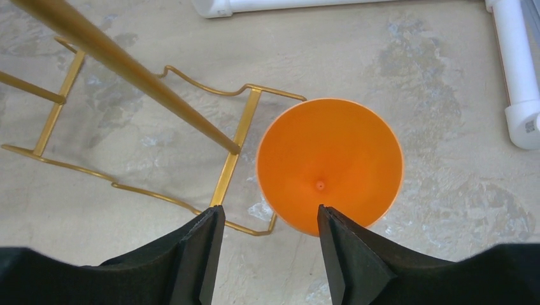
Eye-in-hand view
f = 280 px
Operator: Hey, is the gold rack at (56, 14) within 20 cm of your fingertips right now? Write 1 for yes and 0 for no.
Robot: 1
